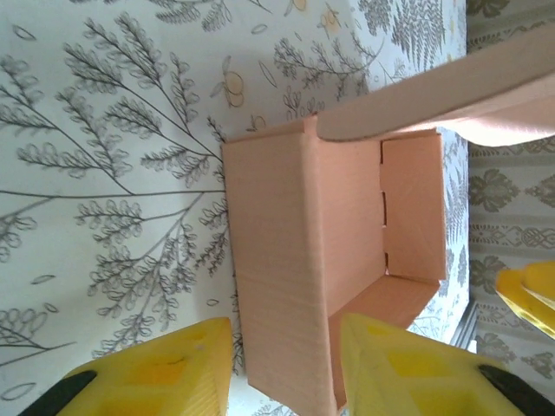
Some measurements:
the surface at <188, 260> camera range (cm)	12.0
depth at the surface at <472, 394> (cm)	5.6
the surface at <500, 345> depth estimate (cm)	56.2
